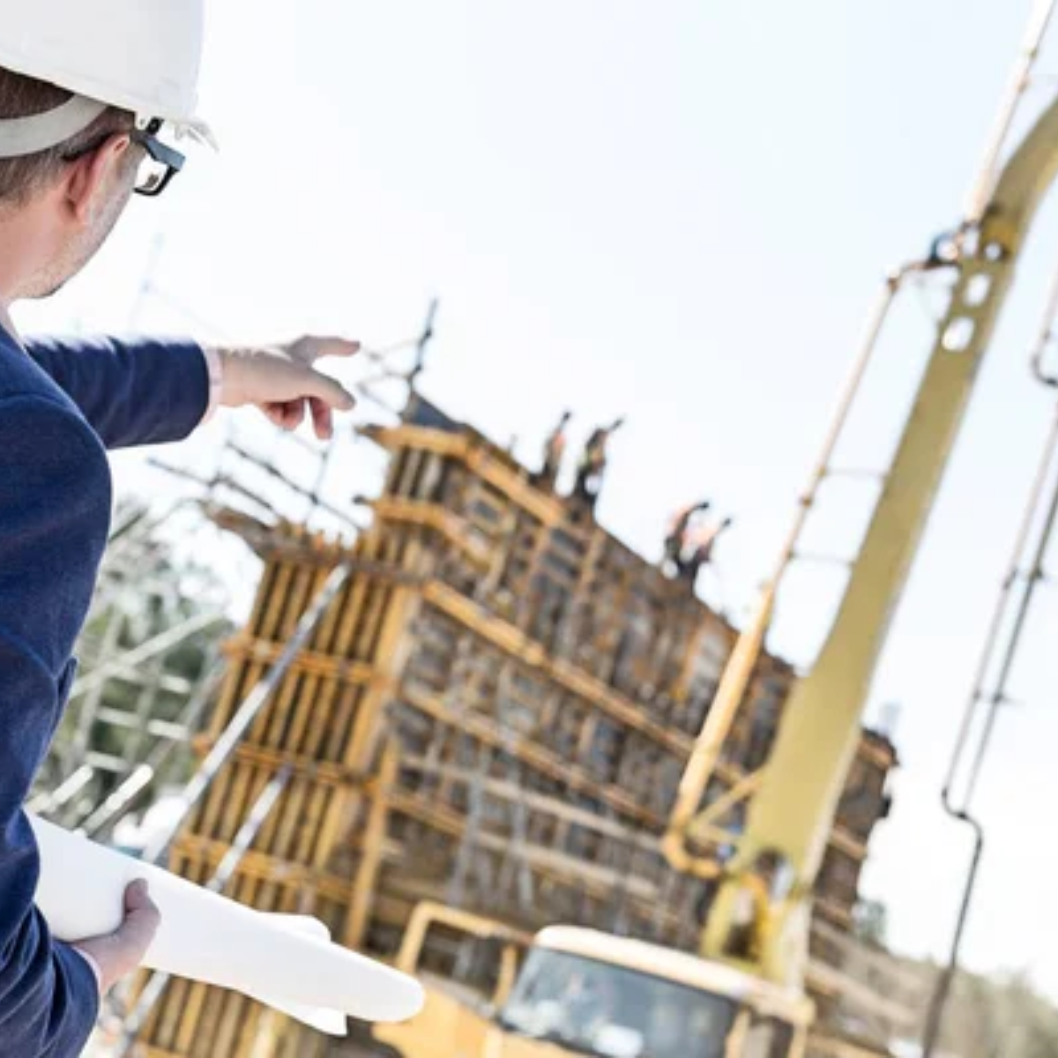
Q: Okay, point [9, 569] versus point [252, 363]: which one's closer to the camera?
a) point [9, 569] b) point [252, 363]
A: a
Q: How far into the scene is the eyeglasses at [152, 157], counting from the camera?
a) 5.5 m b) 2.6 m
A: b
Q: Tell me the distance from the viewpoint to point [46, 488].
a) 0.8 m b) 2.3 m c) 1.3 m
A: b
